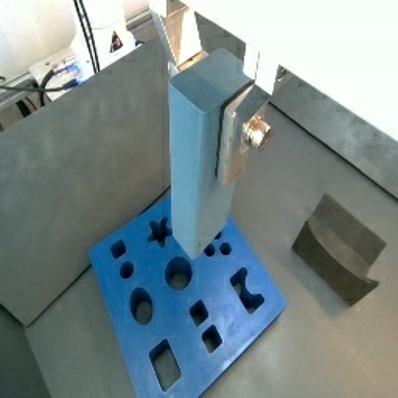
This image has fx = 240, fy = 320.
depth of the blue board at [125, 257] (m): 0.395
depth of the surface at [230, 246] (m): 0.406
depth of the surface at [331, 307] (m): 0.410
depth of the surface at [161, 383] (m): 0.353
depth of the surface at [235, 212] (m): 0.496
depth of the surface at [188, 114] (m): 0.118
